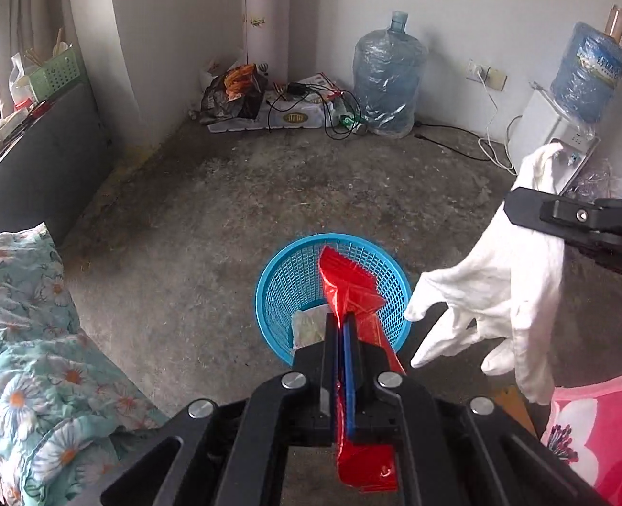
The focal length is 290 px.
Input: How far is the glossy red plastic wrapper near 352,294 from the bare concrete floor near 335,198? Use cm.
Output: About 74.1 cm.
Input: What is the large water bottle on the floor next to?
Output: It is next to a pile of items with black cables.
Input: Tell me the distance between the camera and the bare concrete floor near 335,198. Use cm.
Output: About 83.6 cm.
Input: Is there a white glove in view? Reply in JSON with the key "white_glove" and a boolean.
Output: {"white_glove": true}
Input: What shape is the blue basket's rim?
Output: Round
